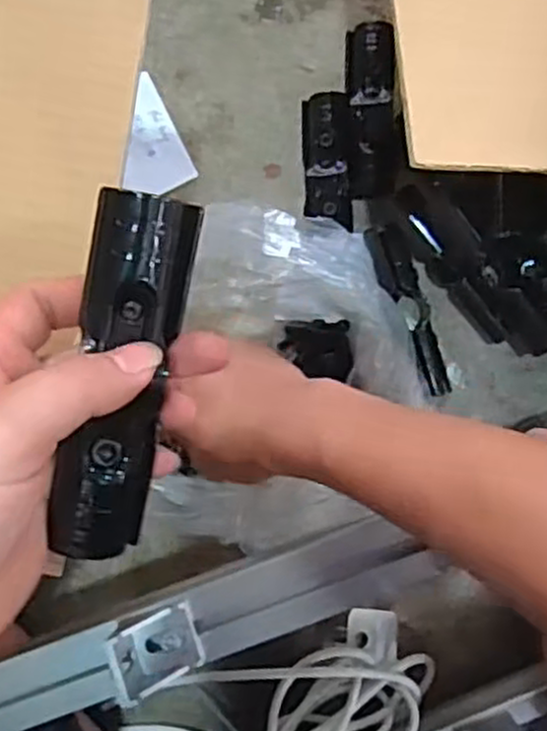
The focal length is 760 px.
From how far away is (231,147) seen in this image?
1.964 feet

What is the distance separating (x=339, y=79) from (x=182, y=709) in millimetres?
497

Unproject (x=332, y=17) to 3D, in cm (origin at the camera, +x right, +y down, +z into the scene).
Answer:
(4.7, -27.7, 59.6)

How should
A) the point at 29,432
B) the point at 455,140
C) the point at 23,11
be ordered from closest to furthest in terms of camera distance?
the point at 29,432, the point at 23,11, the point at 455,140

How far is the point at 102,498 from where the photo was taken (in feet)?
0.917

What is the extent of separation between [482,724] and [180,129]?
484 mm

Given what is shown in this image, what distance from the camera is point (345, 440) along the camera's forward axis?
36.4 centimetres

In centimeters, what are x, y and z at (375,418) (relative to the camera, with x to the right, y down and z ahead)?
(4.9, 2.5, 36.8)

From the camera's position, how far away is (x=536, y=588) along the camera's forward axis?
29.0 cm

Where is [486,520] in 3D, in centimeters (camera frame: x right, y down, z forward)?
(8.6, 6.2, 31.0)

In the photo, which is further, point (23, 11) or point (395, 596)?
point (395, 596)

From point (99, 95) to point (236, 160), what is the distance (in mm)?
283

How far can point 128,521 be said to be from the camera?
0.284m

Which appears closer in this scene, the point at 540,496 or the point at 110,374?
the point at 110,374

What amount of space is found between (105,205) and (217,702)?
1.468 feet

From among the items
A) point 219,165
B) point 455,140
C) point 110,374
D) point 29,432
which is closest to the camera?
point 29,432

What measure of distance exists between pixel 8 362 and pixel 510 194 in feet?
1.217

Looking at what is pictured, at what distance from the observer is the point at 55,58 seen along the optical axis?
32.8cm

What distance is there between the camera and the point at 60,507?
0.274 metres

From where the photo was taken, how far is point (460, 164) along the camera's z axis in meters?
0.393

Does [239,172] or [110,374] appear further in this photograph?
[239,172]

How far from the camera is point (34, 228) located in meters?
0.320

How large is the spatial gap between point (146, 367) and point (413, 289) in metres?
0.351
